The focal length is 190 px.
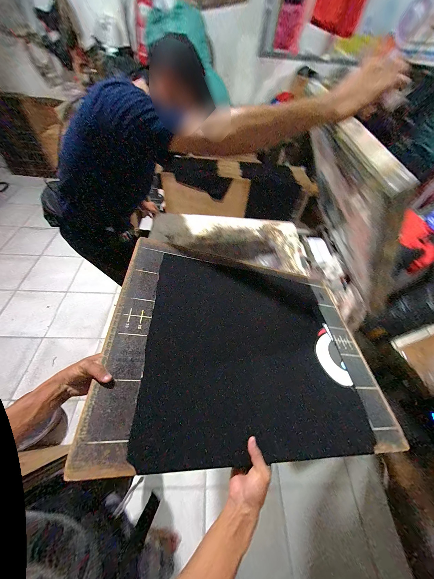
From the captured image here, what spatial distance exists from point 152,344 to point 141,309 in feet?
0.330

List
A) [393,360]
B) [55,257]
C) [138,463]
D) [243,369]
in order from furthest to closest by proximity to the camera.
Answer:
[55,257]
[393,360]
[243,369]
[138,463]

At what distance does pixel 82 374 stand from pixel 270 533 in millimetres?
1287

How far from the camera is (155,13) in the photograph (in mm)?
1661

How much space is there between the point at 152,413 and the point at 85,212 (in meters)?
0.859

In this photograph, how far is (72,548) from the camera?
0.255m

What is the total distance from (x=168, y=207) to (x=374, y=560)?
8.872 ft

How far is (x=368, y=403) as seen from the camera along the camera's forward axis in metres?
0.566

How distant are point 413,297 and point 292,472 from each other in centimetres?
132.6

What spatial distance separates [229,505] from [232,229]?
1.046m

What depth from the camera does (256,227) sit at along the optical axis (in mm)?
1107

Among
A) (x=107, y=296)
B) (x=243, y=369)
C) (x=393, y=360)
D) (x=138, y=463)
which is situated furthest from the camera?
(x=107, y=296)

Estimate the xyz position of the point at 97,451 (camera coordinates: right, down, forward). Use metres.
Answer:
(-0.204, 0.275, 0.333)

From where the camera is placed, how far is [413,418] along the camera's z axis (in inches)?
47.23

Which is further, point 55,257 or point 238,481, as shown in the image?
point 55,257

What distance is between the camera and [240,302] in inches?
22.86

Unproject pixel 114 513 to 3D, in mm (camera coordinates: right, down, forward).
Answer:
(-209, 456, 397)

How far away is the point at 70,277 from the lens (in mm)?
1975

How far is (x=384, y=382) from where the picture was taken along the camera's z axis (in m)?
0.965

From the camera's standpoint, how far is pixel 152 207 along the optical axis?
50.90 inches

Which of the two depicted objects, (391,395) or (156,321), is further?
(391,395)

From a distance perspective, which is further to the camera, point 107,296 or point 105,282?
point 105,282

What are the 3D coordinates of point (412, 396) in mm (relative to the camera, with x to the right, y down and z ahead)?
(923, 500, 923)
